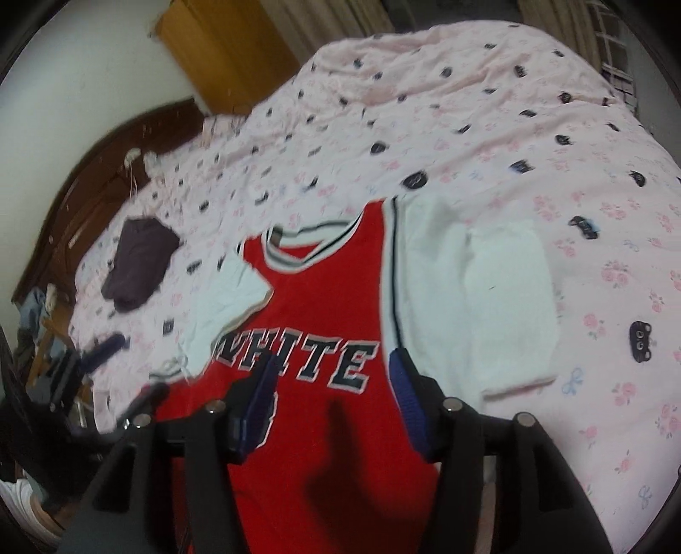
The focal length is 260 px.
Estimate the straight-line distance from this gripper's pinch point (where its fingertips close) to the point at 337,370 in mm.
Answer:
49

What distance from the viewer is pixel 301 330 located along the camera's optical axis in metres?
0.209

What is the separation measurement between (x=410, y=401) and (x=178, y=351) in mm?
258

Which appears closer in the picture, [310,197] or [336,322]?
[336,322]

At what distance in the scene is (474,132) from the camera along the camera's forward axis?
285 millimetres

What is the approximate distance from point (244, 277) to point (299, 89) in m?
0.719

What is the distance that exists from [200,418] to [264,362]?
0.143 ft

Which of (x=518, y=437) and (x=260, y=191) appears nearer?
(x=518, y=437)

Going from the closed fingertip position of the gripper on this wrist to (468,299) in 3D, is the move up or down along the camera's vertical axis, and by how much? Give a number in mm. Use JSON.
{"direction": "up", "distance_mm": 28}

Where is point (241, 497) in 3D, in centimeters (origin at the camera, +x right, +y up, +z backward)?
(-6.3, -14.5, -12.9)

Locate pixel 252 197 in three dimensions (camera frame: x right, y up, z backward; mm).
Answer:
(-153, 169, -459)

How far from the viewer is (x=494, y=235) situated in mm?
185

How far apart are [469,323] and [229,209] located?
1.572 ft

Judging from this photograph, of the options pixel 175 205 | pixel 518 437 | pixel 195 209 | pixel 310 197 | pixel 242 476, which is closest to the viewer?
pixel 518 437

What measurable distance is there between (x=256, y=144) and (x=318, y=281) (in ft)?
2.291

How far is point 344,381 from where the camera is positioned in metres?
0.166

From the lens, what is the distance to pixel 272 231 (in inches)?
12.24

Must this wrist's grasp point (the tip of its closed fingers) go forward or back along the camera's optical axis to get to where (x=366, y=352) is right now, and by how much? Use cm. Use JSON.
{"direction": "forward", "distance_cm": 4.5}

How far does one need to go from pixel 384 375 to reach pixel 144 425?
0.448 feet

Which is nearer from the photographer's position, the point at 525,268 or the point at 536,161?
the point at 525,268

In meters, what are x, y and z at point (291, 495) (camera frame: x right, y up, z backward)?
(-0.026, -0.127, -0.122)

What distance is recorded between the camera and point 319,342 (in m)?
0.196

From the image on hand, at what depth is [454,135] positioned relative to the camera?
29.8 centimetres

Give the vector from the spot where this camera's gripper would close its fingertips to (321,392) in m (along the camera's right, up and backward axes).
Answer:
(-0.009, -0.034, -0.037)

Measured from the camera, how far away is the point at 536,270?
0.498 ft

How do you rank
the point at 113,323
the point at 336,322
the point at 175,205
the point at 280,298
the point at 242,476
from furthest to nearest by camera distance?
the point at 175,205, the point at 113,323, the point at 280,298, the point at 336,322, the point at 242,476

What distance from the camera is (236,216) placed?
435 mm
